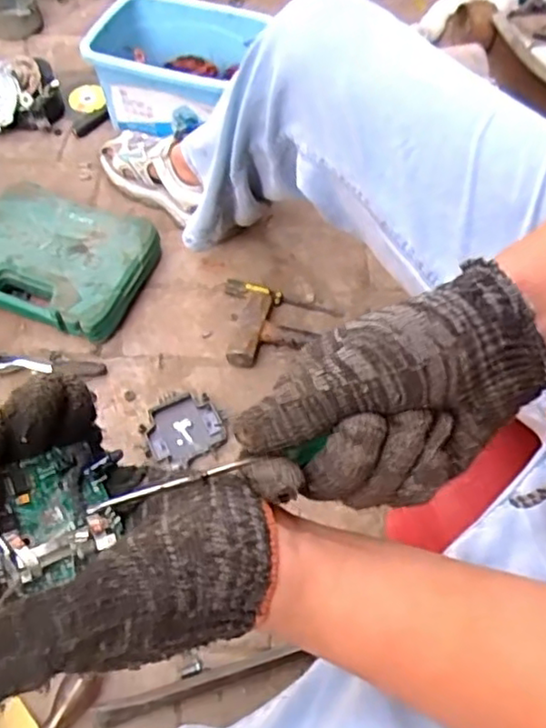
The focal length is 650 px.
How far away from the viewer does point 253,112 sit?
24.45 inches

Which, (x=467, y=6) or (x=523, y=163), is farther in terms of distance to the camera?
(x=467, y=6)

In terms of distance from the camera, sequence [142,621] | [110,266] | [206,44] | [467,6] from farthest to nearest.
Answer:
[467,6] > [206,44] > [110,266] > [142,621]

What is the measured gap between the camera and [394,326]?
0.886 ft

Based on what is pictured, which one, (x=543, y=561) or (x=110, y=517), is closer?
(x=110, y=517)

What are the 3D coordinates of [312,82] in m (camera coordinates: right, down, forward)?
(0.033, -0.232, 0.531)

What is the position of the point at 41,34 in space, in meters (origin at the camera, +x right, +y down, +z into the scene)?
(-0.450, -0.639, 1.237)

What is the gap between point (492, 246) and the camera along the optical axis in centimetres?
51.0

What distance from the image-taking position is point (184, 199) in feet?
3.08

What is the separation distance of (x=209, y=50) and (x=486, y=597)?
40.54 inches

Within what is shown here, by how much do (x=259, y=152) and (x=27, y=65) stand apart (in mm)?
622

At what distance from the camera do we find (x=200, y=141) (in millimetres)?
851

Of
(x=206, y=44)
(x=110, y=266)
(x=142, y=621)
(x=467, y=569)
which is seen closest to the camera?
(x=142, y=621)

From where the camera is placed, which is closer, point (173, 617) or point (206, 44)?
point (173, 617)

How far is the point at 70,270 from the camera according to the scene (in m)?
0.86

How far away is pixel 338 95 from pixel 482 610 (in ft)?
1.36

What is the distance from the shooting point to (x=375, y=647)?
0.823ft

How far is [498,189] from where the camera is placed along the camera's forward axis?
49.8 cm

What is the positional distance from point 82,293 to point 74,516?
63.9cm

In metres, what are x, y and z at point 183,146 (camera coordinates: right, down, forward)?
(-0.123, -0.299, 0.885)

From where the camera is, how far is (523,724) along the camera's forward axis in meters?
0.25

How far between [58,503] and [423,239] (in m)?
0.39

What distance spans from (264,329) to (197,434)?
16.7cm
